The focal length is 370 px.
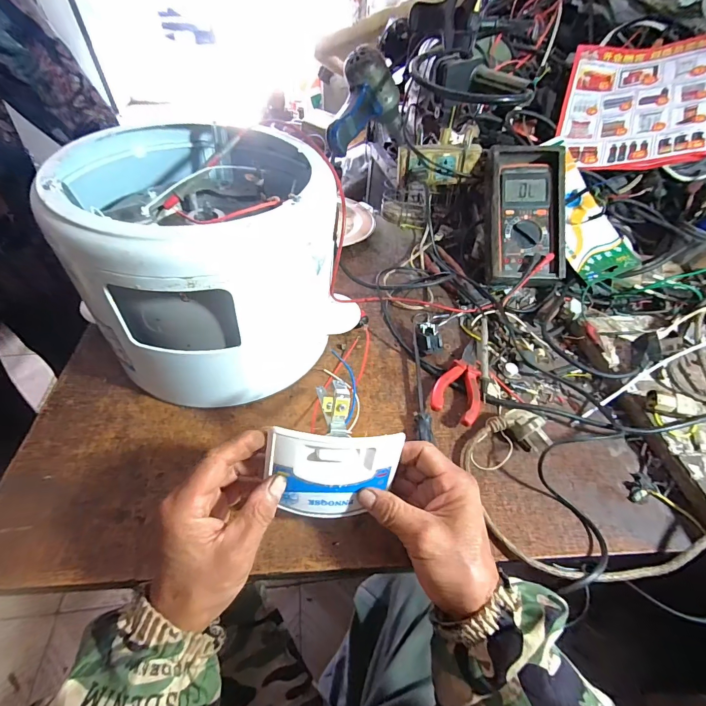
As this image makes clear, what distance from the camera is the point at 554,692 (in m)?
0.248

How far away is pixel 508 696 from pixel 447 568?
3.39 inches

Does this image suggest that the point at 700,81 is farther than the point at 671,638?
No

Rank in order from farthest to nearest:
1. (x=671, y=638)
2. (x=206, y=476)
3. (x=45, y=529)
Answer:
(x=671, y=638) → (x=45, y=529) → (x=206, y=476)

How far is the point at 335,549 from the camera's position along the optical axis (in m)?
0.328

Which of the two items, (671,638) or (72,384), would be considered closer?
(72,384)

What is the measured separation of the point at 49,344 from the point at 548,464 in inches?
31.99

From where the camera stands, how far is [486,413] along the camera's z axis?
434mm

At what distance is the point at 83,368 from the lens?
0.430 metres

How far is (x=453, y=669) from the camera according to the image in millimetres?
272

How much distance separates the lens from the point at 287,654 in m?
0.492

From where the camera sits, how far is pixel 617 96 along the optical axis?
2.172ft

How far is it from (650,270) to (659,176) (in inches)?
8.95

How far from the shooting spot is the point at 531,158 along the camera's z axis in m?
0.570

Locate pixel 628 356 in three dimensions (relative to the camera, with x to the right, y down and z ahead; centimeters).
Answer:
(34.3, 0.4, 46.4)

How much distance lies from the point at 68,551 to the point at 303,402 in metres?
0.239

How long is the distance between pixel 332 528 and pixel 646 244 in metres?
0.711

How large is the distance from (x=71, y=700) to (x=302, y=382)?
29.9 cm

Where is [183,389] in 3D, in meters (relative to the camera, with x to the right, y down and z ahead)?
(-0.174, 0.038, 0.383)

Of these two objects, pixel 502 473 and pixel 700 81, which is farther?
pixel 700 81

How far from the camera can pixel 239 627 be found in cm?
51.2

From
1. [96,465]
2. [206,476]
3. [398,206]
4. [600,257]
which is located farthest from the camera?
[398,206]

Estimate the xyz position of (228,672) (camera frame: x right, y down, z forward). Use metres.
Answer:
(-0.158, 0.404, 0.471)
